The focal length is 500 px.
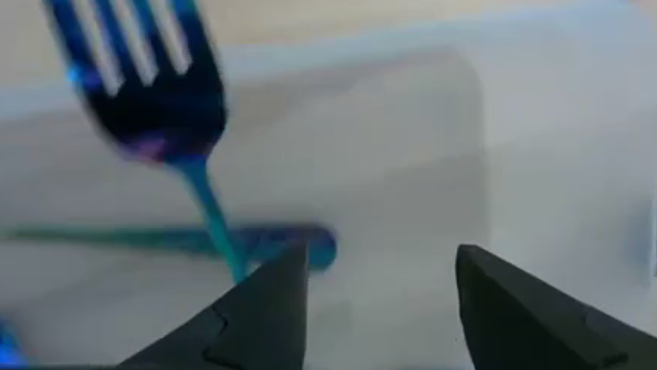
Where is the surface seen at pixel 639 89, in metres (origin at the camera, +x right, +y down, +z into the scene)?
(0.124, -0.038, 0.193)

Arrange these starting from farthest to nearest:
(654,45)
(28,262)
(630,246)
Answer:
(630,246), (654,45), (28,262)

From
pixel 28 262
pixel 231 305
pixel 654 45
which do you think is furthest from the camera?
pixel 654 45

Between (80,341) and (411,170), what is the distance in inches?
5.02

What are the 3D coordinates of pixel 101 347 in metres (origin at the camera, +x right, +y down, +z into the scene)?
(-0.077, 0.055, 0.169)

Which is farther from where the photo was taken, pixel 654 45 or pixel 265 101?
pixel 654 45

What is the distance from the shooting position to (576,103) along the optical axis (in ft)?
0.616

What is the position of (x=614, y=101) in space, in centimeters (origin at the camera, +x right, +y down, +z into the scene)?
(11.3, -3.3, 19.2)

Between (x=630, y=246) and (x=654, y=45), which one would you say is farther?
(x=630, y=246)

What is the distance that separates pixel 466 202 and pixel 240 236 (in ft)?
0.279

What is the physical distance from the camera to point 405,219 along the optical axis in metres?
0.183

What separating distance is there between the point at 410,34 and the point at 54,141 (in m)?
0.118

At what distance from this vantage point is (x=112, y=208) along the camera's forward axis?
0.519ft

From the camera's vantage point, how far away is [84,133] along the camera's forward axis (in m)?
0.151

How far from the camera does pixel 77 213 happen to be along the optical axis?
0.156 metres

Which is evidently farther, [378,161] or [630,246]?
[630,246]

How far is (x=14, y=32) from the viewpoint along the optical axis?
140 mm

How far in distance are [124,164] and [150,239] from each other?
0.085 ft

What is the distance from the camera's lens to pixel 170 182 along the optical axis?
16.0 cm

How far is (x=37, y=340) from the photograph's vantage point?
0.164 meters

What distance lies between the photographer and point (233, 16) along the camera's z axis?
0.500 ft

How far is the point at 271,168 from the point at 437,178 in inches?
2.42

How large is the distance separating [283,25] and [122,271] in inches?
3.76
